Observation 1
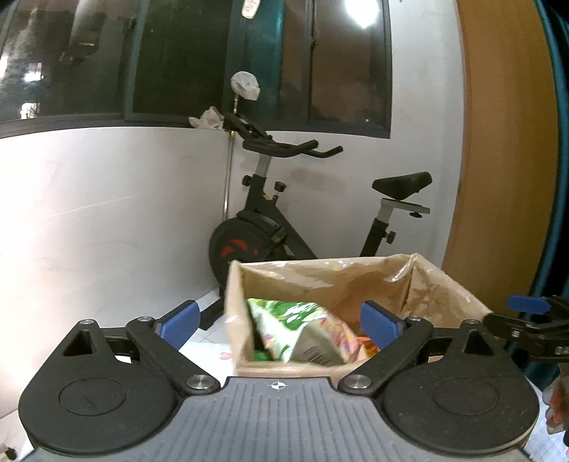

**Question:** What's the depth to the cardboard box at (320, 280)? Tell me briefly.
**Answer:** The cardboard box at (320, 280) is at a depth of 365mm.

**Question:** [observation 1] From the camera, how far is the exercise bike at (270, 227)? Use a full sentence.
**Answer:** Relative to the camera, the exercise bike at (270, 227) sits at a depth of 1225mm.

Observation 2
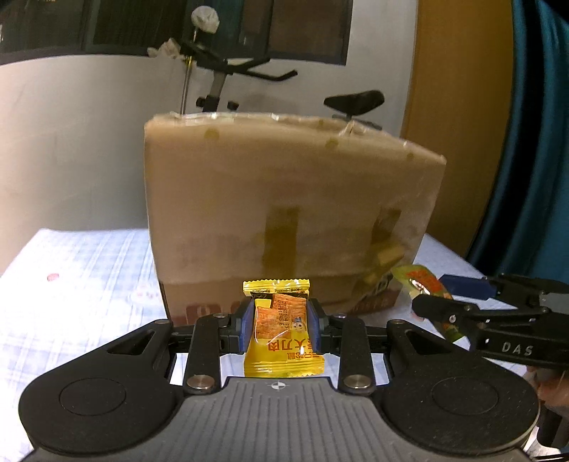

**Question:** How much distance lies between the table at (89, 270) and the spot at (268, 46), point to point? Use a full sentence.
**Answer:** Measured in 3D, the distance from the table at (89, 270) to the spot at (268, 46) is 1504mm.

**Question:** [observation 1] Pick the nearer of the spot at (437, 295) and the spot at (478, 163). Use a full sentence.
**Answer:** Of the spot at (437, 295) and the spot at (478, 163), the shallower in depth is the spot at (437, 295).

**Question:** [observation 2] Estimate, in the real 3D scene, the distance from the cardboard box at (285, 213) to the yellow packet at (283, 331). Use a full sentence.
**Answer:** As the crow flies, the cardboard box at (285, 213) to the yellow packet at (283, 331) is 112mm.

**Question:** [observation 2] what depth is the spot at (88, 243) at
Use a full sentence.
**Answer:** The camera sees the spot at (88, 243) at a depth of 426mm.

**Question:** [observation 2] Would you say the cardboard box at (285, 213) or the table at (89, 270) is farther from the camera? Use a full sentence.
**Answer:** Of the cardboard box at (285, 213) and the table at (89, 270), the one farther from the camera is the table.

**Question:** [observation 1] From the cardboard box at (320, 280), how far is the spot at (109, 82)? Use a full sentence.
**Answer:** The distance from the cardboard box at (320, 280) to the spot at (109, 82) is 1255mm.

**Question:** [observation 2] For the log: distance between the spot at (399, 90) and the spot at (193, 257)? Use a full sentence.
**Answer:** The estimated distance from the spot at (193, 257) to the spot at (399, 90) is 1256mm.

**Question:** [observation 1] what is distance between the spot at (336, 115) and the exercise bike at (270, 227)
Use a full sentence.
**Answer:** The distance separating the spot at (336, 115) and the exercise bike at (270, 227) is roughly 732mm.

